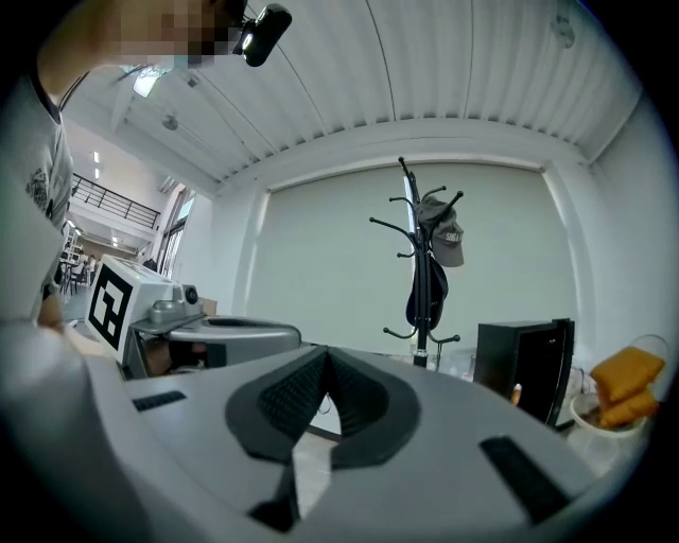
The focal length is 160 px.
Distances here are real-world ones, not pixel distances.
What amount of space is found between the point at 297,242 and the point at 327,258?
0.41 metres

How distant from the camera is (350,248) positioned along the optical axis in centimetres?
144.8

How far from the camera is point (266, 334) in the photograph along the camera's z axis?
0.374 ft

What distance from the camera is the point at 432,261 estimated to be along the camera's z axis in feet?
1.80

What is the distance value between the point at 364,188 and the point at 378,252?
73.8 centimetres

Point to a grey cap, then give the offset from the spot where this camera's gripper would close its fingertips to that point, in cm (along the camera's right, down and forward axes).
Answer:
(447, 239), offset (41.8, -16.7, 38.6)

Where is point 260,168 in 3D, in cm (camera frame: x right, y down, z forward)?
(-97.1, -141.5, 187.2)

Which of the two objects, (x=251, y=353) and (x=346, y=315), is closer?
(x=251, y=353)

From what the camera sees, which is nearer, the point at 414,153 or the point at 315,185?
the point at 414,153

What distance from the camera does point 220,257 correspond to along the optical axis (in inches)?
72.22

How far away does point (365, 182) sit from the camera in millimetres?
1558

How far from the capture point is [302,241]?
5.416ft

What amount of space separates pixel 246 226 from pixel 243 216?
18.9 centimetres

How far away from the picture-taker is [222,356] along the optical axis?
95mm

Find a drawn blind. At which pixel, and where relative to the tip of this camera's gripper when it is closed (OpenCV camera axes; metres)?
[341,265], offset (0.093, -0.104, 1.339)

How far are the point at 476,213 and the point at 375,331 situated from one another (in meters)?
1.38

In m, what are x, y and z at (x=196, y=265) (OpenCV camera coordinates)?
(-2.079, -0.087, 2.054)

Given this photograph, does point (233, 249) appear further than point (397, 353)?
Yes

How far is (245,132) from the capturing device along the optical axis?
1410 mm
